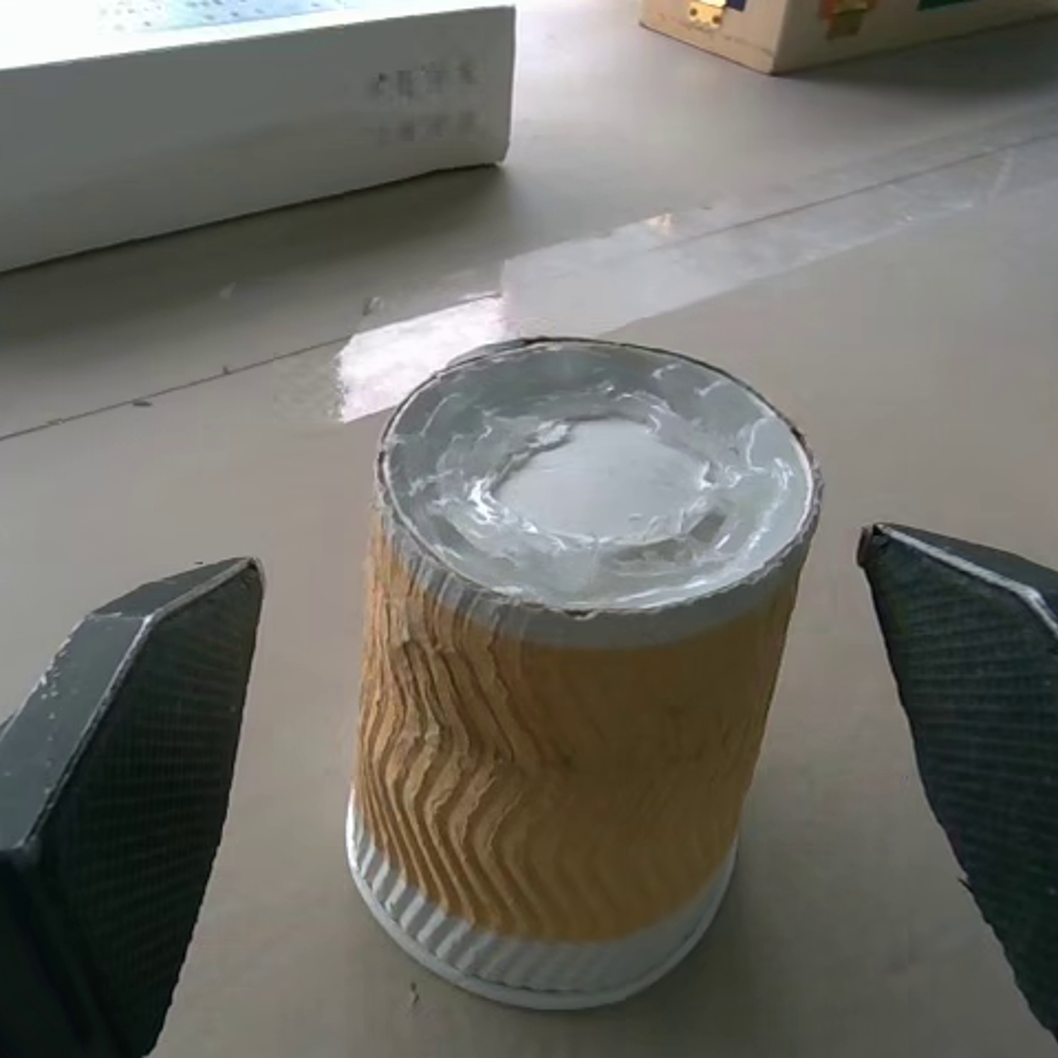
Prompt: Can the hand, opened 4 inches, get around the lone cup?
Response: yes

Prompt: How long would the lone cup be if I held it up to a ruler?
Response: 3.7 inches

Prompt: What's the z-distance of the lone cup from the camera?
Response: 3.9 inches

